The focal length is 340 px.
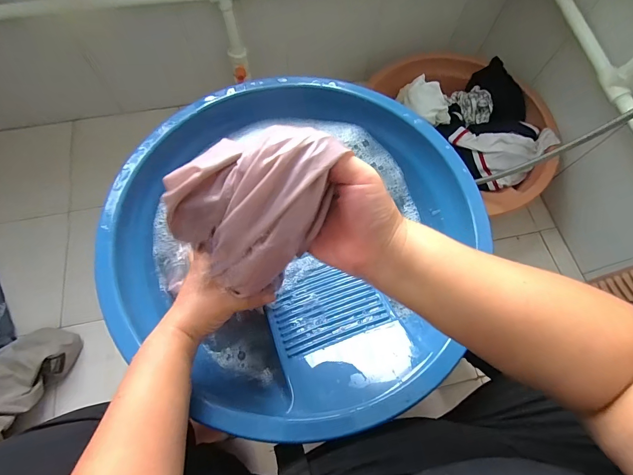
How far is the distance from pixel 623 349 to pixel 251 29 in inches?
39.27

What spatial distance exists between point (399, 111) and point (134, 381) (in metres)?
0.478

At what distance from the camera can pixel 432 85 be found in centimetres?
81.2

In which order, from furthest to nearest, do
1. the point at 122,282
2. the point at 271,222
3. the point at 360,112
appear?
the point at 360,112, the point at 122,282, the point at 271,222

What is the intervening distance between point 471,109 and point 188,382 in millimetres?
896

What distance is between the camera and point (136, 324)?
394 mm

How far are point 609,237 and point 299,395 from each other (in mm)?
844

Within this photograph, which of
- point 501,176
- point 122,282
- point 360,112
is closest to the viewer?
point 122,282

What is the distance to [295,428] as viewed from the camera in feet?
1.149

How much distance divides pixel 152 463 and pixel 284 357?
17.4 cm

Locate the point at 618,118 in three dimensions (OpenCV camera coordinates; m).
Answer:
(0.512, -0.202, 0.582)

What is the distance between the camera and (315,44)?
100.5cm

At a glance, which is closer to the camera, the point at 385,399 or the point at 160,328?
the point at 160,328

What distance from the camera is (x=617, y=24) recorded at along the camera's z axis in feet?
2.283

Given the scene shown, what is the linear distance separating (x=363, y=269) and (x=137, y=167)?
37.1 centimetres

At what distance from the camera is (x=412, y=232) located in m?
0.257

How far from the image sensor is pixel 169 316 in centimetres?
34.0

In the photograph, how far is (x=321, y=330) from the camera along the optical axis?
42.7 centimetres

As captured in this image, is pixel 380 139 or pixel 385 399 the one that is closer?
pixel 385 399

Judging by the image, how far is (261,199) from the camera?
0.231m

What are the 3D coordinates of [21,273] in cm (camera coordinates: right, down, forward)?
(-71.8, 8.7, 82.3)

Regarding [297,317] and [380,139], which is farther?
[380,139]

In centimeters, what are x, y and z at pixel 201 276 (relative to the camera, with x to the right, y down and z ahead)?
(-11.7, 4.0, 34.7)
